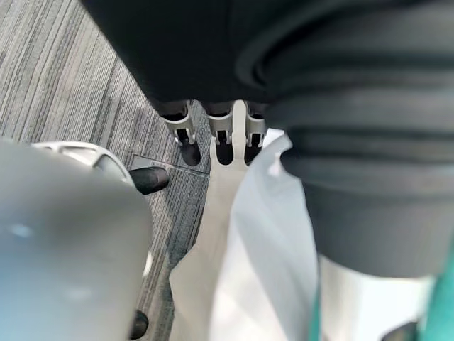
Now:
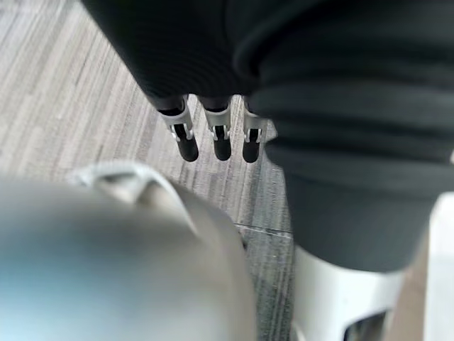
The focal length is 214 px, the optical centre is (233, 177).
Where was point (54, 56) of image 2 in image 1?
out of view
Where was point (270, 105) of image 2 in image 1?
on the gripper
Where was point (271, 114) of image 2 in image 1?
on the gripper
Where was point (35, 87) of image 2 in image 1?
out of view
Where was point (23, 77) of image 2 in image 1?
out of view
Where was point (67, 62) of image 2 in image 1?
out of view
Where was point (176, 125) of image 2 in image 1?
on the gripper
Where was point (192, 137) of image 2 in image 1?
on the gripper
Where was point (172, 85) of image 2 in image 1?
on the gripper
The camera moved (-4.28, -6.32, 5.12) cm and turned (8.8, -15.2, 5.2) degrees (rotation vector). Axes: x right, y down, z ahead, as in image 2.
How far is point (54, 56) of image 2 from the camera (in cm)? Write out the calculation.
Match in image 1: out of view, so can't triangulate
Depth by eye ≈ 72.6 cm
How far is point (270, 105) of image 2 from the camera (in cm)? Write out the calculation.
Match in image 1: it moves with the camera, so can't triangulate
Depth by eye ≈ 6.2 cm
